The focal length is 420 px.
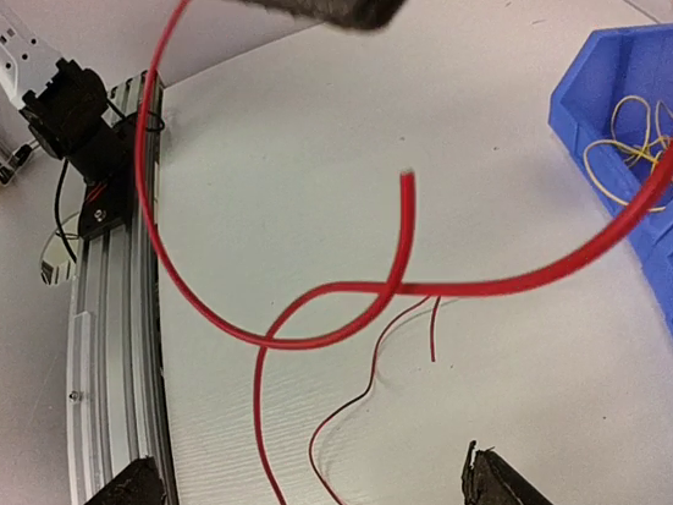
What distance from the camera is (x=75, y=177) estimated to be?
0.478m

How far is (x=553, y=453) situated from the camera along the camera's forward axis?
0.218m

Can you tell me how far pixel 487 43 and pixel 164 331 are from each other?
47.2 cm

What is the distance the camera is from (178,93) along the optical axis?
537 millimetres

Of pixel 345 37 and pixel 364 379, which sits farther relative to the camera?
pixel 345 37

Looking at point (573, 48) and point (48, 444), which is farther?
point (573, 48)

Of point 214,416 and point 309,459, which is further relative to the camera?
point 214,416

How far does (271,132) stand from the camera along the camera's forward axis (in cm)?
43.3

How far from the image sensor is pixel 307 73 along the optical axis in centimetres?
48.2

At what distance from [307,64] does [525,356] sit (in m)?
0.419

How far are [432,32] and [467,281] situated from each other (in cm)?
35.3

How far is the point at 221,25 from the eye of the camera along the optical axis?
1.721 feet

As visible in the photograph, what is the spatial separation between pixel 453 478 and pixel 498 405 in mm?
55

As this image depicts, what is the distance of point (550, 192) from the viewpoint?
316 millimetres

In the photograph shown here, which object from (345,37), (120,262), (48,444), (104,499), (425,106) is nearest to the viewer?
(104,499)

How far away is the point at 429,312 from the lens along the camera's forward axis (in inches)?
11.37

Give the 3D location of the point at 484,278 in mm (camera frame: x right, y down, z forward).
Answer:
(108, 18, 293)

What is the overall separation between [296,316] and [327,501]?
13.7 centimetres

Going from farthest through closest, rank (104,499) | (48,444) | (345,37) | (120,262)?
1. (345,37)
2. (120,262)
3. (48,444)
4. (104,499)

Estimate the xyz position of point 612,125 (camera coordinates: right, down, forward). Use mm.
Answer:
(252, -117, 316)

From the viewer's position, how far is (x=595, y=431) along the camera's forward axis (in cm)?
21.7

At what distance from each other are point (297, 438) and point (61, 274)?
0.320 metres

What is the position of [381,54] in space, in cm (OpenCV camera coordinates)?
(5.6, -24.0, 47.0)
